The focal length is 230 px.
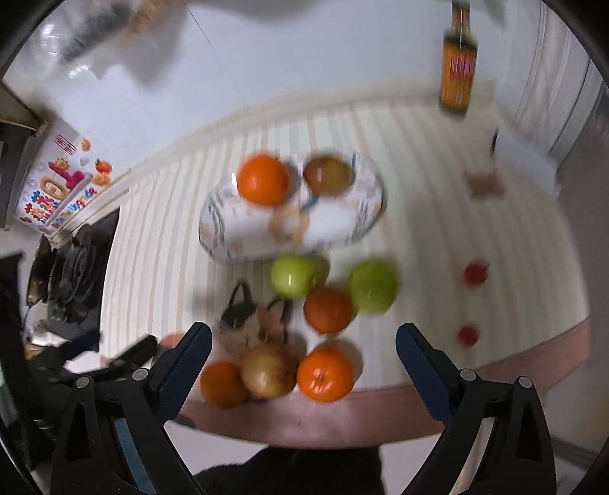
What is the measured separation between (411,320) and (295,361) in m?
0.14

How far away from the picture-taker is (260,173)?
28.8 cm

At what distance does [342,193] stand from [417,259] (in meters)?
0.13

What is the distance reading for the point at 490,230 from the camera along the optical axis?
255mm

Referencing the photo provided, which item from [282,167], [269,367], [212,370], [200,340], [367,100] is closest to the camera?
[200,340]

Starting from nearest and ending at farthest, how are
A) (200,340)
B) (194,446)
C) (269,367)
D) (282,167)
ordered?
(200,340), (269,367), (282,167), (194,446)

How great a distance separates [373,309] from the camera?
23.3 cm

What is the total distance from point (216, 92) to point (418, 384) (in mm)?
510

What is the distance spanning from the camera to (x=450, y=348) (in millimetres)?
227

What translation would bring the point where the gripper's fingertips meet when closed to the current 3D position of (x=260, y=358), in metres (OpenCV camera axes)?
(-0.047, 0.070, 0.104)

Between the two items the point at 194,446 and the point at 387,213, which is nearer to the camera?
the point at 387,213

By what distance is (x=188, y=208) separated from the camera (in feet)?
1.37

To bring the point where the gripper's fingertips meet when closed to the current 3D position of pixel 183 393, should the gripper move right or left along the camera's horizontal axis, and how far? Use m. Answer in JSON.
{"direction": "left", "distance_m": 0.048}

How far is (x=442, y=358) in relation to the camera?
0.242ft

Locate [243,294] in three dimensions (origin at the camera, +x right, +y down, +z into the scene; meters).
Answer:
(-0.084, 0.051, 0.322)

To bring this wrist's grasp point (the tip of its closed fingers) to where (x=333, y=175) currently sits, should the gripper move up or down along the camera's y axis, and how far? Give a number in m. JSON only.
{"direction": "up", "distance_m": 0.141}

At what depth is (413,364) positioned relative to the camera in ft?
0.28

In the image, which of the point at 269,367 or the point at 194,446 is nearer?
the point at 269,367

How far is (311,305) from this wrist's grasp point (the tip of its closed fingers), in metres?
0.12

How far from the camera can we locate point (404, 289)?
0.878 ft

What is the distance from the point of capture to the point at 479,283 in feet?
0.77

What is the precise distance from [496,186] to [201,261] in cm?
50.2

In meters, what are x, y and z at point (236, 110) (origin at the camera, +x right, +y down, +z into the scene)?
(-0.138, -0.305, 0.402)

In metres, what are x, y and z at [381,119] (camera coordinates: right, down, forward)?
(0.147, -0.260, 0.367)

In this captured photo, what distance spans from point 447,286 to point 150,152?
0.67 meters

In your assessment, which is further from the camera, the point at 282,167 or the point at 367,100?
the point at 367,100

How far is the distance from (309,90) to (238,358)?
48.0 centimetres
